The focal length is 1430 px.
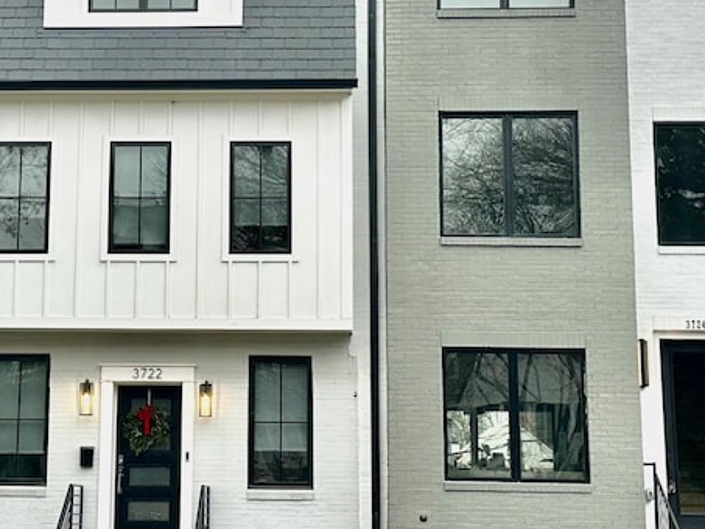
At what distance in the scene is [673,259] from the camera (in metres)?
17.9

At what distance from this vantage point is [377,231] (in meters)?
17.6

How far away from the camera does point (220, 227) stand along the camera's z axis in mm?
16785

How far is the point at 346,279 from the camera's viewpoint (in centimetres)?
1663

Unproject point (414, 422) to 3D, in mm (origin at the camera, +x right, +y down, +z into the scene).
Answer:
(720, 1852, 17092)

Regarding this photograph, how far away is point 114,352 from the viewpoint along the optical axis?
17049mm

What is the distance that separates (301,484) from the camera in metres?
16.9

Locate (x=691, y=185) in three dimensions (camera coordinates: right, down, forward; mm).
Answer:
(4155, -978, 18059)

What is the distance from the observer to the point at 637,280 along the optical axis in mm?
17763

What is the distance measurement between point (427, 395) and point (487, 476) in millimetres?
1160

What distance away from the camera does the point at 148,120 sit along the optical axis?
17086 mm

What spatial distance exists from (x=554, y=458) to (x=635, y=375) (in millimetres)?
1344

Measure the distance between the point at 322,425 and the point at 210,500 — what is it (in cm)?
157

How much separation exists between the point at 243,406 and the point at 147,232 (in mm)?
2360

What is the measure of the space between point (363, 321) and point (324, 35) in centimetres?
347

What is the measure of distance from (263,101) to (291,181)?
1.04 m

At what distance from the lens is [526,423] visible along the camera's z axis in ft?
56.4

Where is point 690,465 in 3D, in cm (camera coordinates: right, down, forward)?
(405, 242, 1784)
